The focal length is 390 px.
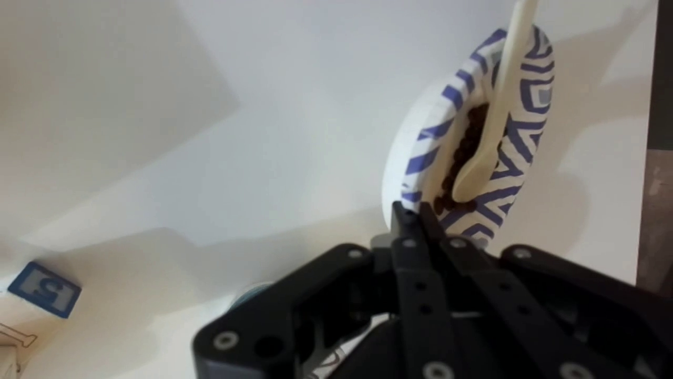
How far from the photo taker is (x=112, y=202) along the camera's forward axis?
0.695ft

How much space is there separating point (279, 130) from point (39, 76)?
119mm

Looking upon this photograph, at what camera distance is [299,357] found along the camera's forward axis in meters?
0.092

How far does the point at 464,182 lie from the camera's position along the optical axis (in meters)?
0.188

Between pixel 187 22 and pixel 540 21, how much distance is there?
235mm

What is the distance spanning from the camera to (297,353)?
0.092 m

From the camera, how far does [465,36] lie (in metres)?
0.256

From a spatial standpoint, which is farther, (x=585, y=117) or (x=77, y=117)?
(x=585, y=117)

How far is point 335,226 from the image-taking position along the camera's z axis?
265 millimetres

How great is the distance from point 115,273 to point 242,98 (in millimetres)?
125

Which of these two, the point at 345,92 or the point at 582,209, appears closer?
the point at 345,92

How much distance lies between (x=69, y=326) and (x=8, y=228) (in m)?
0.065

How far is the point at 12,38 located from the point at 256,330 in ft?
0.617

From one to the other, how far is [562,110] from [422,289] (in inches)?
10.77

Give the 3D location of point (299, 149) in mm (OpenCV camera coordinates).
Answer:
(-25, -26, 239)

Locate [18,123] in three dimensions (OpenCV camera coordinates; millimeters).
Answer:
(-156, -33, 187)

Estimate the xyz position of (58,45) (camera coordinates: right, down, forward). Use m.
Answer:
(-0.133, -0.069, 0.183)

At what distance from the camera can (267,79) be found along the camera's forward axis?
221mm

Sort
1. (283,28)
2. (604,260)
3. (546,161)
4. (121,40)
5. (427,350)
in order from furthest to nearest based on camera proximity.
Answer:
(604,260)
(546,161)
(283,28)
(121,40)
(427,350)

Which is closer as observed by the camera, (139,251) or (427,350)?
(427,350)

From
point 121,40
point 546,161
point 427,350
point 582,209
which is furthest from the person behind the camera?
point 582,209

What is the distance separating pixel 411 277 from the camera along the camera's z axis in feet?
0.331

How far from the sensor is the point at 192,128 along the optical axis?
215mm
